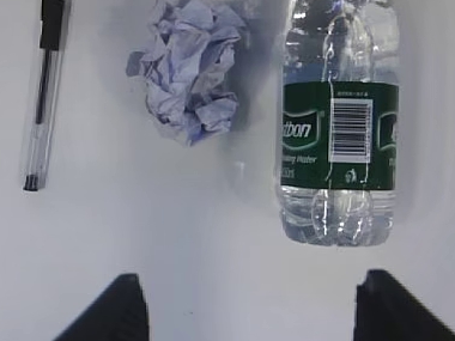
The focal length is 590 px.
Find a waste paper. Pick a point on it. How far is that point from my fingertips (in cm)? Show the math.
Where the fingertips would meet: pixel (247, 288), depth ~ 12.1 cm
Waste paper: pixel (188, 66), depth ~ 28.8 cm
Forward = object depth - fingertip depth = 28.8 - 12.1 = 16.7 cm
Right of the fingertips ~ -3.0 cm
Down from the fingertips ~ -7.4 cm
Straight-line distance = sqrt(forward**2 + right**2 + down**2) = sqrt(16.7**2 + (-3.0)**2 + (-7.4)**2) = 18.5 cm
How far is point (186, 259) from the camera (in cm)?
35.3
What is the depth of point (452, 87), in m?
0.344
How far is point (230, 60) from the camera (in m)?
0.305
